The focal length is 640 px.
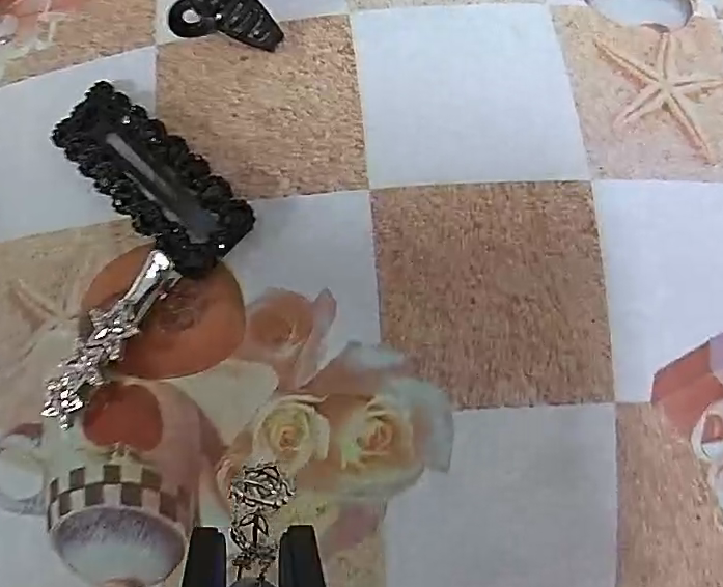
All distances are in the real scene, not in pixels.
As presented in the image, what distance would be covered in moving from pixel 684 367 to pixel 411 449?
85 mm

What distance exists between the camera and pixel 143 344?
0.18 metres

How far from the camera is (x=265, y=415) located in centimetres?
17.5

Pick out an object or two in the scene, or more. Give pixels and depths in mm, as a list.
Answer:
- silver rose brooch [259, 511]: 128 mm
- silver crystal clip [109, 335]: 174 mm
- black rectangular hair clip [156, 190]: 181 mm

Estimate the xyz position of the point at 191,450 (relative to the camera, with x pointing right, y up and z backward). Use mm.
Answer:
(-48, -45, -174)

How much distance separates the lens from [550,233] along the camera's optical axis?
180mm

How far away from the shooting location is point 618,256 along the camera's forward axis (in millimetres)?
177

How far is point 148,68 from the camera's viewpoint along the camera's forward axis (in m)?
0.20

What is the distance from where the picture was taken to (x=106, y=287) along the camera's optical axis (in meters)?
0.19

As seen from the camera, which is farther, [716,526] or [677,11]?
[677,11]

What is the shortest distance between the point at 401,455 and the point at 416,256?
0.182ft

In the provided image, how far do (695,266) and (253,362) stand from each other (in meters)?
0.14

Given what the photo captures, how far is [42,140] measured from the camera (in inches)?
7.82

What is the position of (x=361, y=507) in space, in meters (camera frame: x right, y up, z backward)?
(0.001, -0.058, -0.168)

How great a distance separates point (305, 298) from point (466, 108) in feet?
0.25

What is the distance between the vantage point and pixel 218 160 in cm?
19.1
